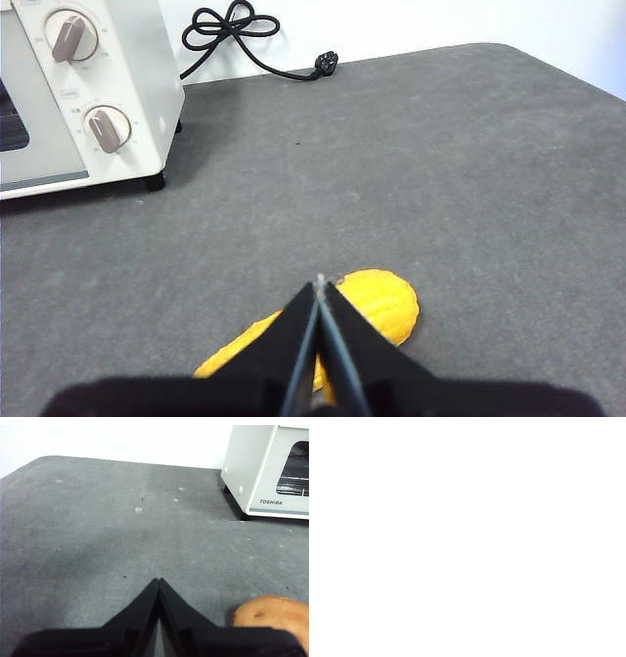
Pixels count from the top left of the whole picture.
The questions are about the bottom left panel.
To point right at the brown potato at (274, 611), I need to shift 104mm to the right and 57mm down.
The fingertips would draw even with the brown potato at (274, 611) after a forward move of 59mm.
